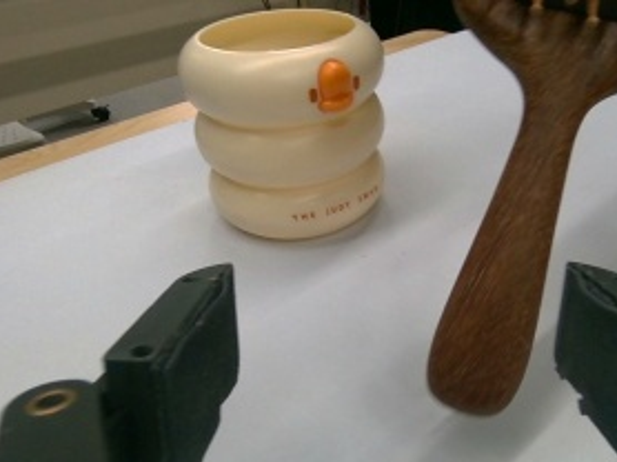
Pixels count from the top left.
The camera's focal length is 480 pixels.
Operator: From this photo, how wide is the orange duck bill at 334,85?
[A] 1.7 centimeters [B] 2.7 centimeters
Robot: [A] 1.7 centimeters
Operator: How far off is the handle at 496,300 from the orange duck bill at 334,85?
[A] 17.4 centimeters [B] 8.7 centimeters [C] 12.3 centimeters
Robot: [C] 12.3 centimeters
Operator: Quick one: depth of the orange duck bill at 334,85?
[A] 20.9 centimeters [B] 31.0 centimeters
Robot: [A] 20.9 centimeters
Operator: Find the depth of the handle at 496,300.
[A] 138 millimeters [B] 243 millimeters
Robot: [A] 138 millimeters
